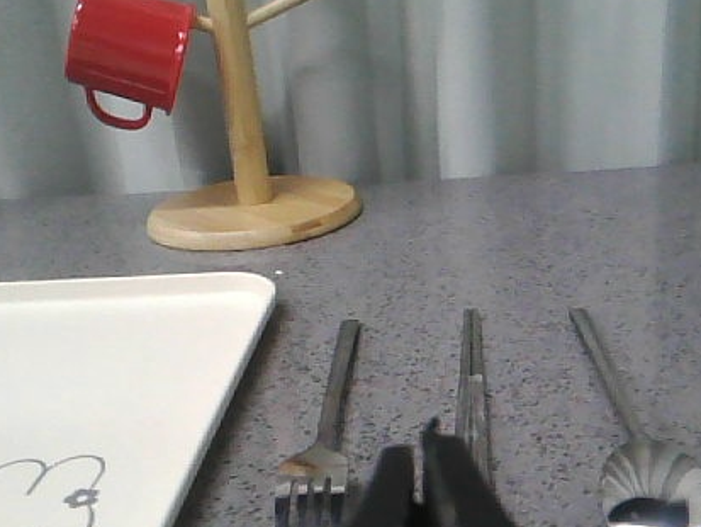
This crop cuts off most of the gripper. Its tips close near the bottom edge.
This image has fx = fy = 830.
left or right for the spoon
Right.
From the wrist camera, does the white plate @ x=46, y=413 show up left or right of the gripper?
Left.
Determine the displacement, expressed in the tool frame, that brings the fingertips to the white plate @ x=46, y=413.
Left 15.7 cm; down 10.8 cm; forward 21.1 cm.
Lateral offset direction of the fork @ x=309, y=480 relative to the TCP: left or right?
Left.
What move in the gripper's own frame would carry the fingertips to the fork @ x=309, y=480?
Left 3.6 cm; down 8.6 cm; forward 13.2 cm.
